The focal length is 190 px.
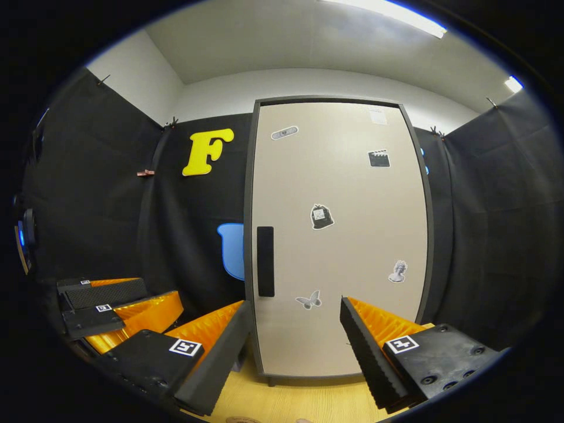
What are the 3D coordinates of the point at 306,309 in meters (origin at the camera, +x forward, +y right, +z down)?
(0.323, 0.046, 0.219)

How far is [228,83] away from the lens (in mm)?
1168

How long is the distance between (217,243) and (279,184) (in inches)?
23.51

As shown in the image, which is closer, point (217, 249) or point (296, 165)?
point (296, 165)

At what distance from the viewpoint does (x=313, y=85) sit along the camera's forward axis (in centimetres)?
111.0

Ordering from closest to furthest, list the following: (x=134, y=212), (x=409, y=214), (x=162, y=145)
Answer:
(x=409, y=214)
(x=134, y=212)
(x=162, y=145)

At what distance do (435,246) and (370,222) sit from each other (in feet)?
2.84

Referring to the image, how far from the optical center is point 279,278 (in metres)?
0.34

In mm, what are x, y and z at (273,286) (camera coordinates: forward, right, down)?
(328, -17, 161)

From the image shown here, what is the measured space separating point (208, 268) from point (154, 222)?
434 mm

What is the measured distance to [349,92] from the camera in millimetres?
1080

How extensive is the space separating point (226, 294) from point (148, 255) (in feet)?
1.67

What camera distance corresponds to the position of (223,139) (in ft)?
3.10

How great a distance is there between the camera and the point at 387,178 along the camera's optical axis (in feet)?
1.08

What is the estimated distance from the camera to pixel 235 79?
3.841ft

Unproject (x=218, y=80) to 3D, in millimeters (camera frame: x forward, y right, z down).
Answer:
(1218, -589, -1328)

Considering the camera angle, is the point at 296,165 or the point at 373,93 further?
the point at 373,93

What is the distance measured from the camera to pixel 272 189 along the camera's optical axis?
375 mm

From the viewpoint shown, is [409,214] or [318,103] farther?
[318,103]

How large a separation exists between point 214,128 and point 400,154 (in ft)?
3.28

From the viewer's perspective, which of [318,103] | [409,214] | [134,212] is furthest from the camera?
[134,212]

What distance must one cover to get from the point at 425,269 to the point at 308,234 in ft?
0.86

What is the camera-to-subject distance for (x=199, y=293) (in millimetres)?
795
